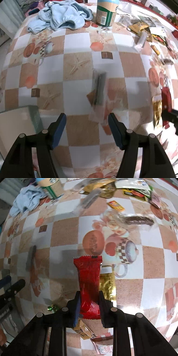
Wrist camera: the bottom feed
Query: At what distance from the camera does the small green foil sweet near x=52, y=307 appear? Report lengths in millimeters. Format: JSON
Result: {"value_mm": 152}
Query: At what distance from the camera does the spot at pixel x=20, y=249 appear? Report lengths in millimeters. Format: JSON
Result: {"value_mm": 172}
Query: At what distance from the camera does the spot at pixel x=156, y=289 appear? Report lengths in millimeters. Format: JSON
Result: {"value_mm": 124}
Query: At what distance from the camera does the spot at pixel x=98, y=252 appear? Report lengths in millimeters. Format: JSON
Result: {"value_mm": 143}
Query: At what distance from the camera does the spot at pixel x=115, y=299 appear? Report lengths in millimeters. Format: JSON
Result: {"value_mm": 129}
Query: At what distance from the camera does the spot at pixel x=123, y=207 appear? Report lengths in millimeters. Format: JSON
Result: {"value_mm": 134}
